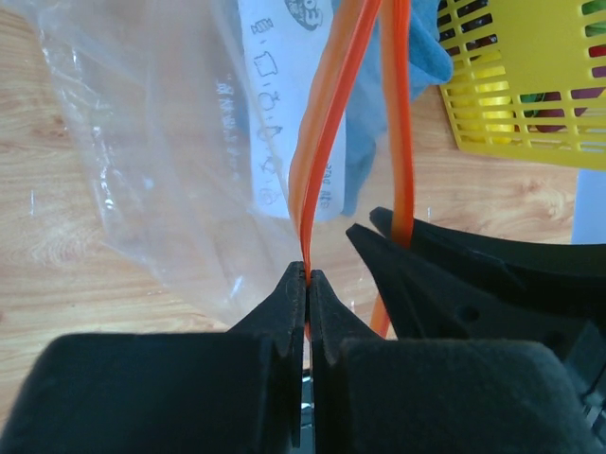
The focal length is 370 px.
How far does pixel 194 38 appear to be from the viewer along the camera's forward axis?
34.0 cm

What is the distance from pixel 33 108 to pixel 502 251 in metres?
0.361

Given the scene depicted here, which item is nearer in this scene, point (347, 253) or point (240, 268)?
point (240, 268)

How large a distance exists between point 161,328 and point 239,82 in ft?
0.842

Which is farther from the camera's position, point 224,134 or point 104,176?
point 224,134

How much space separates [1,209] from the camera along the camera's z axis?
0.305 metres

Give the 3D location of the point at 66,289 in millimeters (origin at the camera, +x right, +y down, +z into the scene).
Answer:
(-220, 54, 332)

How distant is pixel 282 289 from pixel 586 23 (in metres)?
0.305

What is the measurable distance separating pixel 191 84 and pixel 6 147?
161 millimetres

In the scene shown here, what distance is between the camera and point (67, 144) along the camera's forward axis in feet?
1.035

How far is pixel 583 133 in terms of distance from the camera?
0.308 metres

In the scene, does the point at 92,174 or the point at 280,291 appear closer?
the point at 280,291

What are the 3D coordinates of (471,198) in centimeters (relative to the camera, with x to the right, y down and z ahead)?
(21.9, -4.3, 49.8)

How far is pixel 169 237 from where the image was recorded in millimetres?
359

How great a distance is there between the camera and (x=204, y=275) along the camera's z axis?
377 millimetres

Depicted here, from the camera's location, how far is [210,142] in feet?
1.181

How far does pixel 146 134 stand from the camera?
1.107 feet
